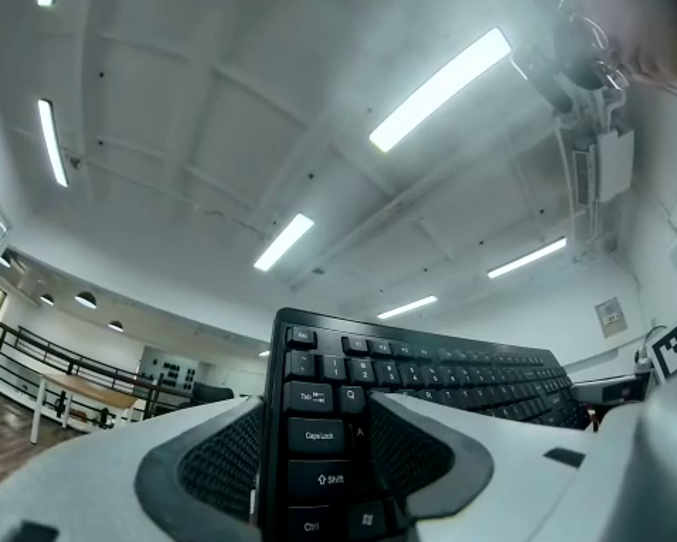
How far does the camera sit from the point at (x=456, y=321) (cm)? ~401.3 cm
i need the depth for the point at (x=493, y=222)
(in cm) ~296.2 cm
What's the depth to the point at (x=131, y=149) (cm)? ~212.6 cm
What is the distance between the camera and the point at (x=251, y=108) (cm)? ~202.8 cm
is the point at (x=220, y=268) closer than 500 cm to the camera yes
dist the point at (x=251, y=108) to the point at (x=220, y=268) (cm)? ~226.7 cm
